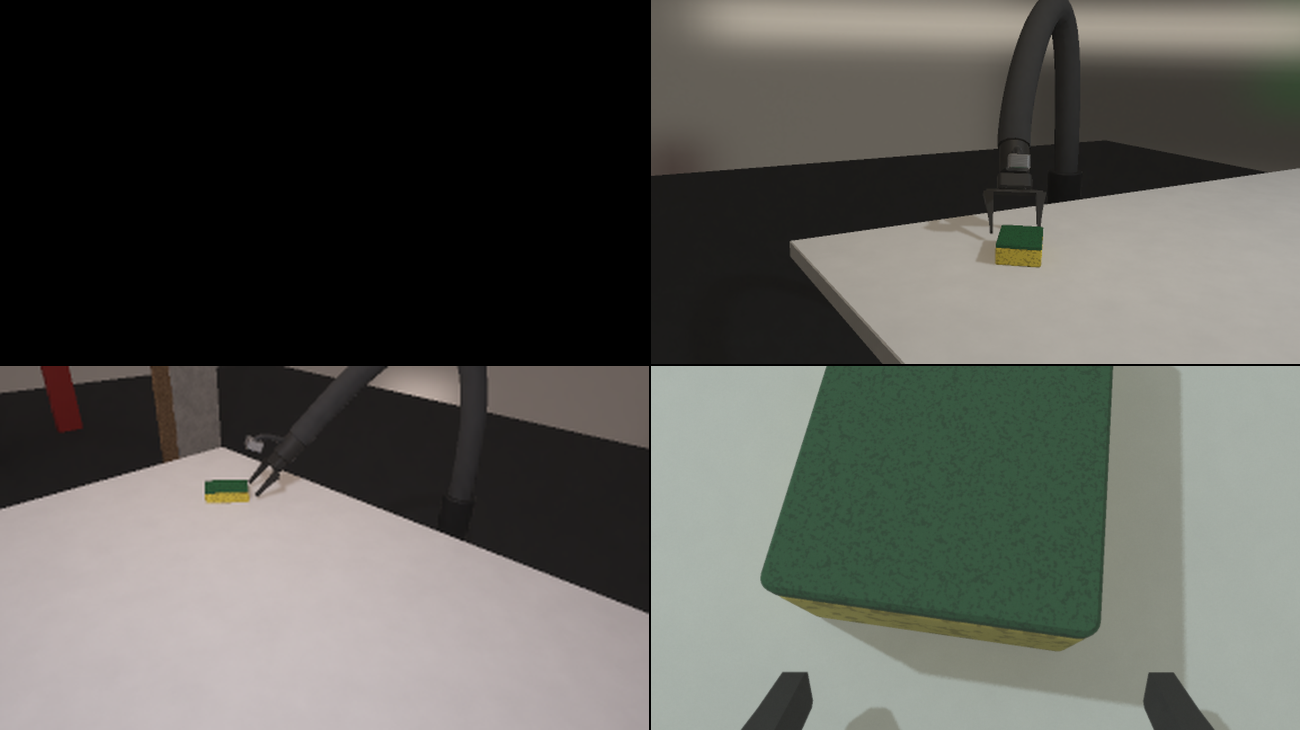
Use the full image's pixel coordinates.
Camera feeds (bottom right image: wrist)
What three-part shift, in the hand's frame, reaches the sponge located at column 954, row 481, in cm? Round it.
left 1 cm, up 4 cm, forward 2 cm
